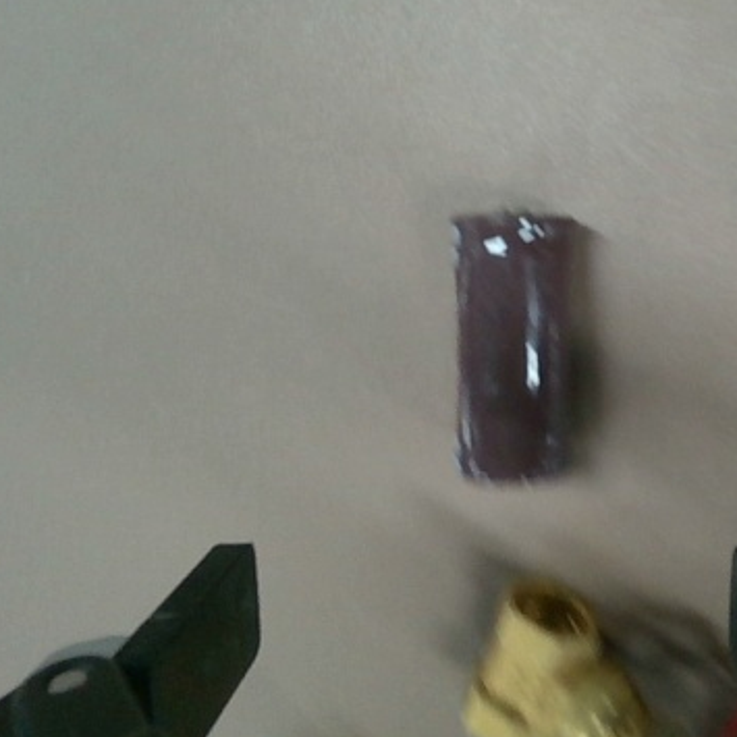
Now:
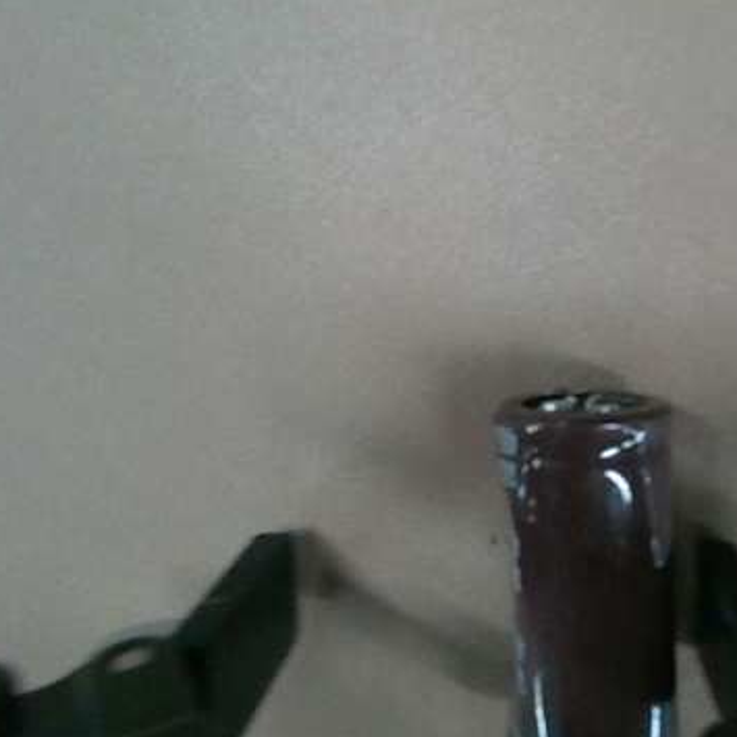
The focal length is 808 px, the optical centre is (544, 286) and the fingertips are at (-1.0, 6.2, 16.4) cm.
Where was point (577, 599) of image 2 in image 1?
[494, 342]
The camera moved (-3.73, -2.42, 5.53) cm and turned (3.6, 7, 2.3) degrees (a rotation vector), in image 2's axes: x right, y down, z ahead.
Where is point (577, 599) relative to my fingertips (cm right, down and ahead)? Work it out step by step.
Same point in image 1: (494, 342)
Lens distortion: small
Corrected for the turn = (494, 342) rotated by (-3.6, -7, -2.3) degrees = (396, 399)
Parallax in y = 399 − 599 = -200 px
Pixels from centre = 399 − 286 = 113 px
Depth = (focal length × move down − pixels from centre × move ahead) / parallax = (808 × (-2.42) − 113 × 5.53) / (-200) = (-1955.36 − 624.89) / (-200) = -2580.25 / (-200) = 12.9 cm
Right of the camera = (x − centre x) × depth / focal length = (577 − 544) × 12.9 / 808 = 0.5 cm
Down from the camera = (y − centre y) × depth / focal length = (599 − 286) × 12.9 / 808 = 5.0 cm
From the fingertips = (right, down, depth) − fingertips = (0.5, 5.0, 12.9) − (-1.0, 6.2, 16.4) = (1.5, -1.2, -3.5) cm
Between the fingers? maybe
